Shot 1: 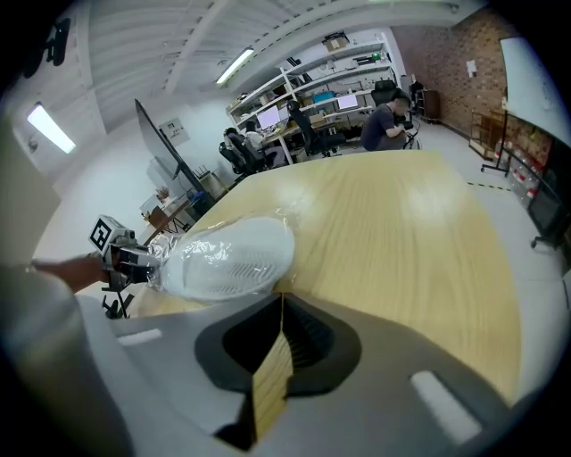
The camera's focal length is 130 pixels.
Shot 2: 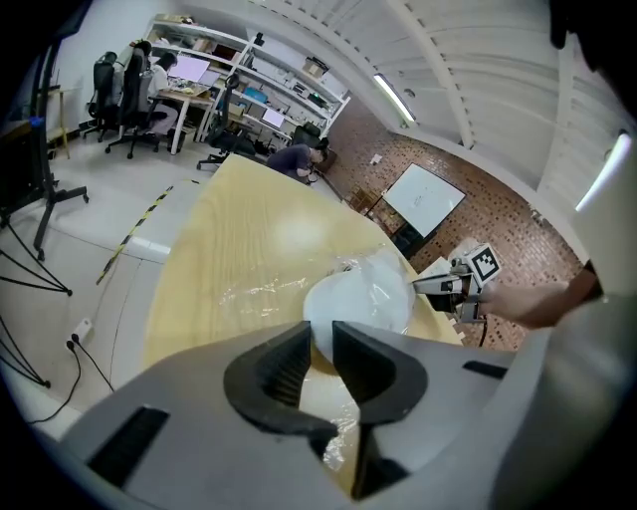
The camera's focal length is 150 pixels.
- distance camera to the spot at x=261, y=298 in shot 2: 11 cm
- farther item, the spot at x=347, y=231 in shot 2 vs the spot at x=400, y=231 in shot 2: The spot at x=400, y=231 in shot 2
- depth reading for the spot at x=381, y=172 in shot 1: 19 cm
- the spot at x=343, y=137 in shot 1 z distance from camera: 157 cm
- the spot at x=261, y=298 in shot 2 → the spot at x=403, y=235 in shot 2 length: 256 cm
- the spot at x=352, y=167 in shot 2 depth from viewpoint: 419 cm
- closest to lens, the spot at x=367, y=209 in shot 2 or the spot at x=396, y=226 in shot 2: The spot at x=396, y=226 in shot 2
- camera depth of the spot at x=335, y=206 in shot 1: 18 cm
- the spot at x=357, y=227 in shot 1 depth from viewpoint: 14 cm
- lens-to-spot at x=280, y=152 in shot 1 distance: 222 cm
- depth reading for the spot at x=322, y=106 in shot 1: 214 cm
